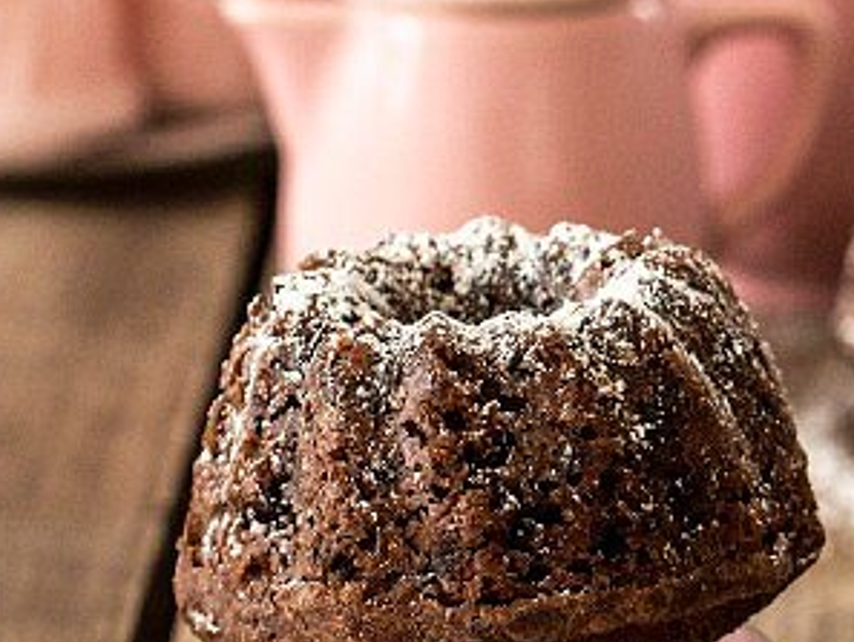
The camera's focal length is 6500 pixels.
The camera's distance to the mini chocolate bundt cake seen at 496,464 comes out to 942 millimeters.
